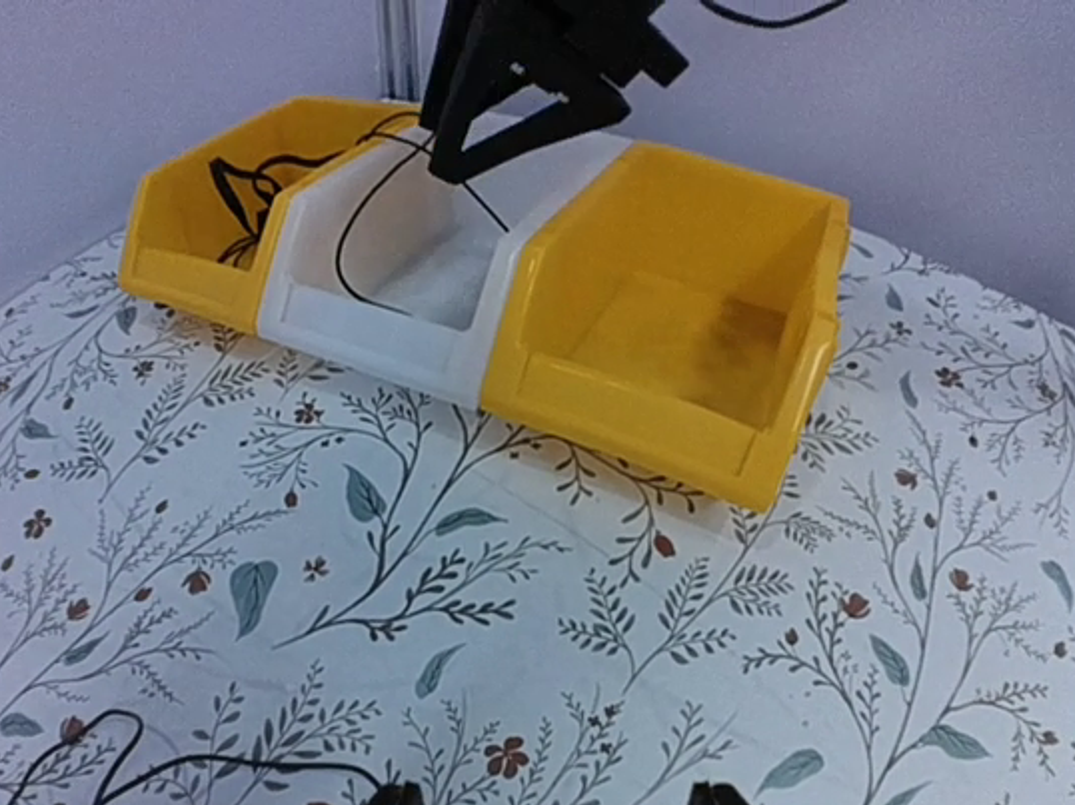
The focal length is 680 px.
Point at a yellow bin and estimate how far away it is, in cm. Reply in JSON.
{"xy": [666, 340], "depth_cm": 34.4}
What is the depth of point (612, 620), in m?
0.239
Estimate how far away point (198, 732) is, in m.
0.200
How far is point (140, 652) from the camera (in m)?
0.217
